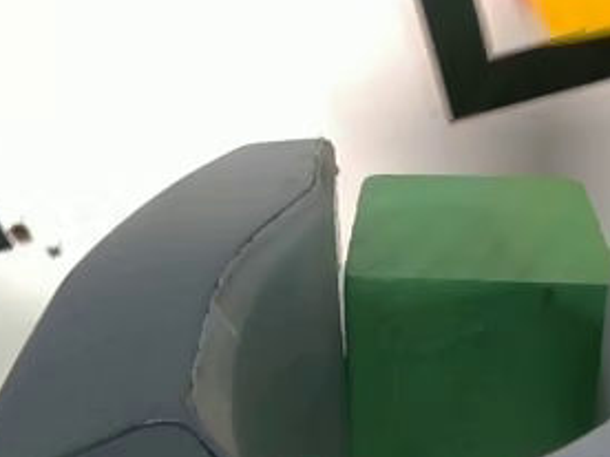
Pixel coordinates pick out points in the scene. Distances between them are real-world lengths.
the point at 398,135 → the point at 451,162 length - 2.1 cm
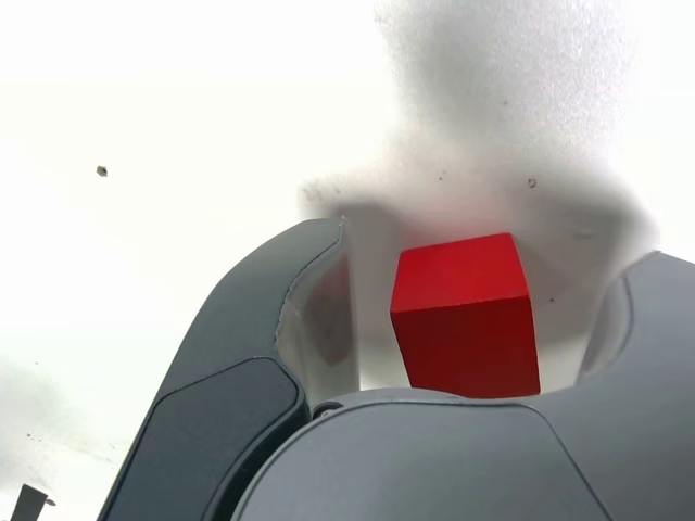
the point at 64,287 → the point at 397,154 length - 17.3 cm
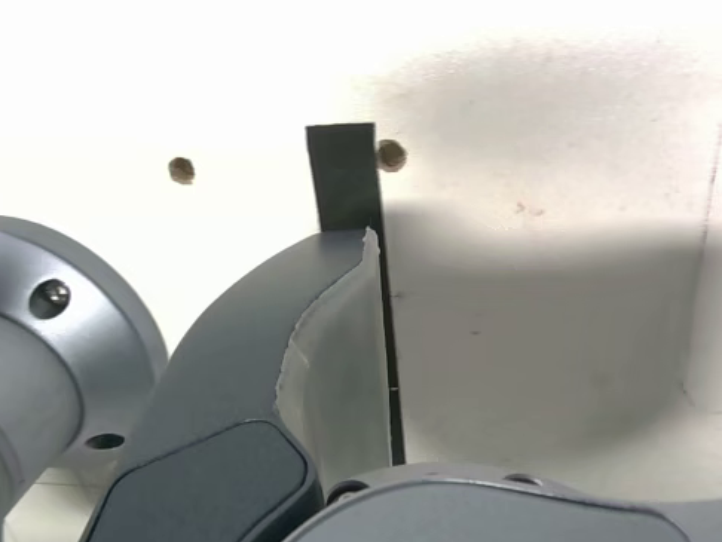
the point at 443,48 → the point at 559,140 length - 4.0 cm
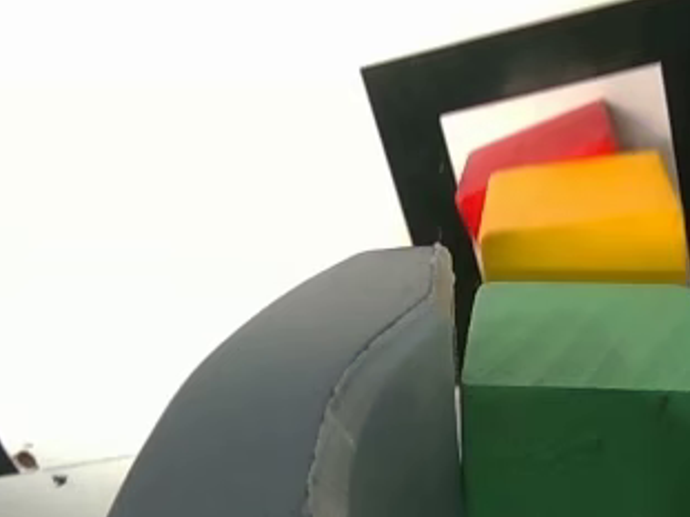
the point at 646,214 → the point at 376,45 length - 10.4 cm
